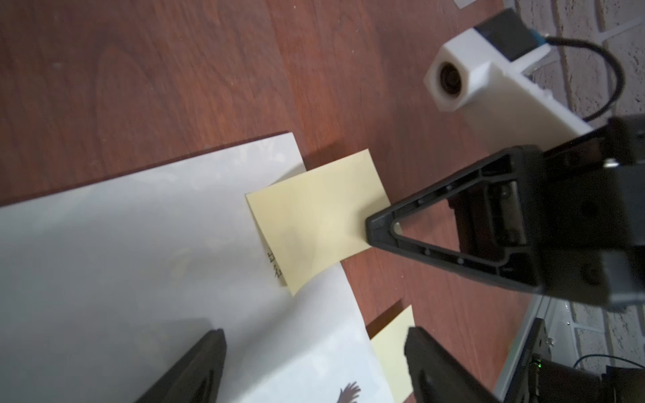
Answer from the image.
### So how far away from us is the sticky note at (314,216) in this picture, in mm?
I'd say 130 millimeters.

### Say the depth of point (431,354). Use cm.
Depth: 7 centimeters.

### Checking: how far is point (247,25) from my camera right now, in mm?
Somewhere near 119 millimeters.

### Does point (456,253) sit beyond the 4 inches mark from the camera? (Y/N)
Y.

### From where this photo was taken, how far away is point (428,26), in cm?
Looks like 23 centimeters.

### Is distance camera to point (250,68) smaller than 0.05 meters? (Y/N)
N.

